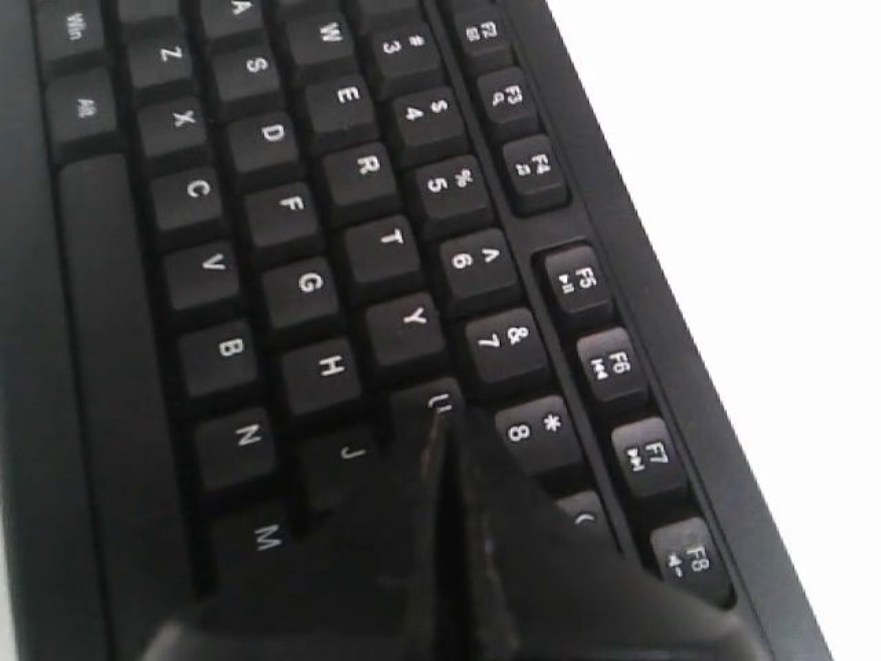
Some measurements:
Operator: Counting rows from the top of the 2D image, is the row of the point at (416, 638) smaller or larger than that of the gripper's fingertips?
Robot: larger
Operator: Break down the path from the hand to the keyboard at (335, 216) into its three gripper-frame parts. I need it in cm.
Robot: left: 2.4 centimetres, then up: 3.9 centimetres, then forward: 4.8 centimetres
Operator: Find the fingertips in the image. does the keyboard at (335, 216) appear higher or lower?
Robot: higher
